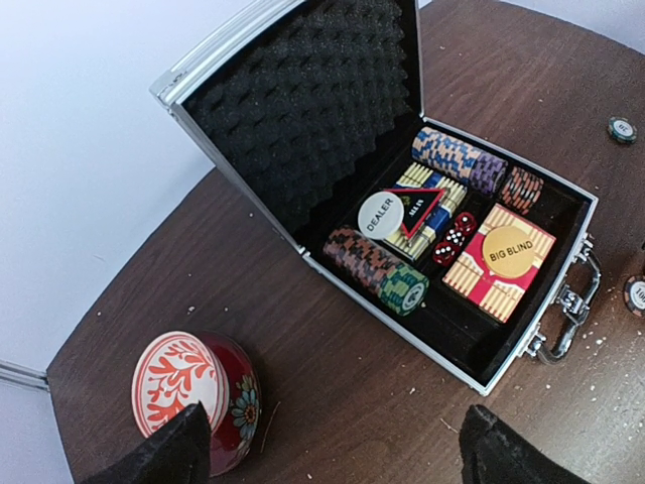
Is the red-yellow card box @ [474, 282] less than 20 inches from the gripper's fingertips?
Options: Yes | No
Yes
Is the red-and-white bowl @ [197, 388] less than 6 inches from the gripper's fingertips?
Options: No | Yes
No
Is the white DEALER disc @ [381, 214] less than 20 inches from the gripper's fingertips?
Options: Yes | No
Yes
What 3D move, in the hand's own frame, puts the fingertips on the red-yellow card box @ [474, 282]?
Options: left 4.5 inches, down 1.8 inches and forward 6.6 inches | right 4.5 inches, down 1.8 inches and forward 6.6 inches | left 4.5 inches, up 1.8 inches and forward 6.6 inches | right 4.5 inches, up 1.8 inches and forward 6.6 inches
right 4.5 inches, down 1.8 inches and forward 6.6 inches
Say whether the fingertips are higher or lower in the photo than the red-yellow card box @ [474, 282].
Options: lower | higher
lower
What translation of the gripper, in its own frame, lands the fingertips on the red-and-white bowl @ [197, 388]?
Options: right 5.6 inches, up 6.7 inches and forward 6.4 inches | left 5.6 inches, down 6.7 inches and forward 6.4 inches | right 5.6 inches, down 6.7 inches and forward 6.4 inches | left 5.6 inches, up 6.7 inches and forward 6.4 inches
left 5.6 inches, down 6.7 inches and forward 6.4 inches
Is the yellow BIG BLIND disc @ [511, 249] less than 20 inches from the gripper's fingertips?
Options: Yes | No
Yes
